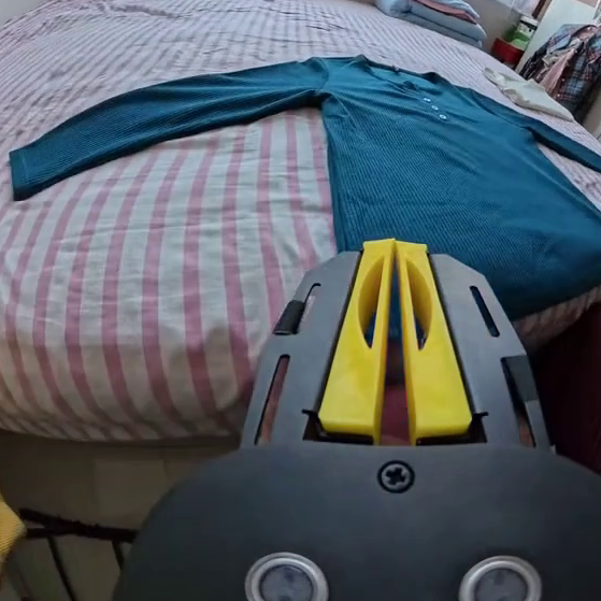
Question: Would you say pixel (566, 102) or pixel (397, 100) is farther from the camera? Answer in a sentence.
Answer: Pixel (566, 102) is further away.

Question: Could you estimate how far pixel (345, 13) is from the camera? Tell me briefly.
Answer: About 47.0 inches.

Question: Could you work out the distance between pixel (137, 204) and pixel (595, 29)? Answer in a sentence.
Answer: My estimate is 118.3 inches.

